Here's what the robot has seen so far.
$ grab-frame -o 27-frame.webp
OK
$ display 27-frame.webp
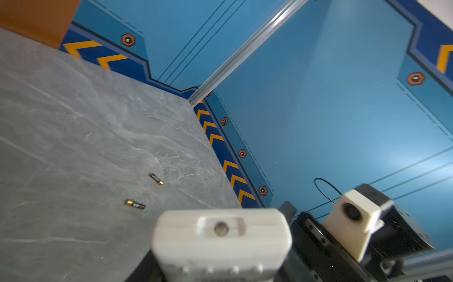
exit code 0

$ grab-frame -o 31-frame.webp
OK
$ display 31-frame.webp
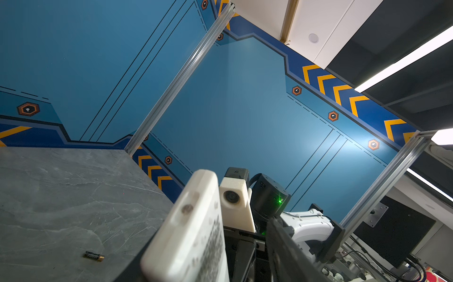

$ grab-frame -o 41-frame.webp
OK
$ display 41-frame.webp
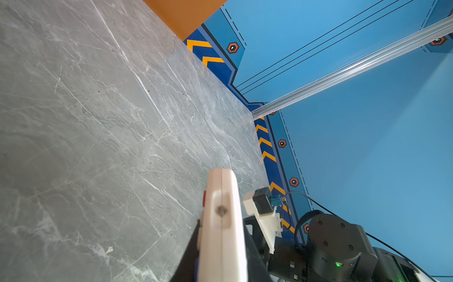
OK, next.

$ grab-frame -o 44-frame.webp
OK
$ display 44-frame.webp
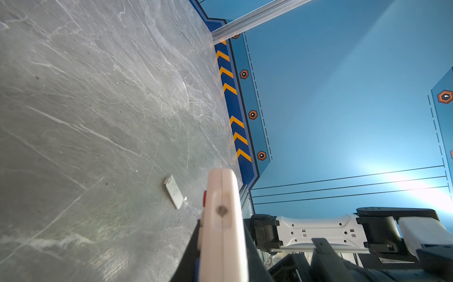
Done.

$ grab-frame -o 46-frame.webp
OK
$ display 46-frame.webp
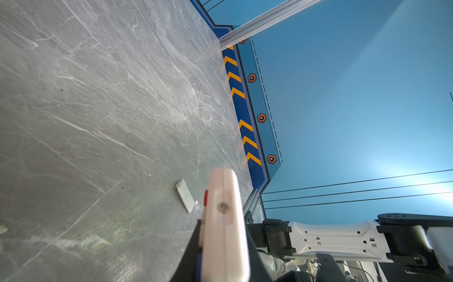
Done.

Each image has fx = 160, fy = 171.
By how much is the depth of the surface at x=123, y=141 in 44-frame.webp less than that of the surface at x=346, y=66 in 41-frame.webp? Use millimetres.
533

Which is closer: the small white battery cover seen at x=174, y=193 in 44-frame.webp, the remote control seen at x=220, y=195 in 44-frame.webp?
remote control

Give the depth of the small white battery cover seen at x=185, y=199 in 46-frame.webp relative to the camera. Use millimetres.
291

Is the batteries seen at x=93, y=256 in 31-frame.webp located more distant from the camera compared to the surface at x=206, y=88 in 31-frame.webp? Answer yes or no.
no

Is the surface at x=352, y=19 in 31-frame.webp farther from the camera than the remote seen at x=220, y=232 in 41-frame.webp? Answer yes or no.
yes

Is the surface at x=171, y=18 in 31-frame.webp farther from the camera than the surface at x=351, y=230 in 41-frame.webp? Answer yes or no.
yes

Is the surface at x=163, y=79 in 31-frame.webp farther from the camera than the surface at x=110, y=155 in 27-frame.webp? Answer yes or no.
yes

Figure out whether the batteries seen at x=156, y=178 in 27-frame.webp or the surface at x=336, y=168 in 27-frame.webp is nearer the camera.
batteries seen at x=156, y=178 in 27-frame.webp

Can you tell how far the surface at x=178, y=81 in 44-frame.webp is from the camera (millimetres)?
392

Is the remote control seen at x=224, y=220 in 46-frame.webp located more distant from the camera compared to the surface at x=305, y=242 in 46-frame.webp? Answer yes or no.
no

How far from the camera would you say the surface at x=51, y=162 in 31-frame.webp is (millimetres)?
503

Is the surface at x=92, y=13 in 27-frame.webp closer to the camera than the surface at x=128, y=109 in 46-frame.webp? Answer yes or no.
no

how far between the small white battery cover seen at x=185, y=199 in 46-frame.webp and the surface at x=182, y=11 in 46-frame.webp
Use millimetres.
499

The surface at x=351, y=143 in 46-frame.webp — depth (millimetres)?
651

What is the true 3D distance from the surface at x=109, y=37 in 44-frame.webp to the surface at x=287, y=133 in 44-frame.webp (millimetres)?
712

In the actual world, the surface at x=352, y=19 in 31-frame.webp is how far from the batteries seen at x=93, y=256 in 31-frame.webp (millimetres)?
2475

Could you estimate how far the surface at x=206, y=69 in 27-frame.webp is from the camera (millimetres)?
831

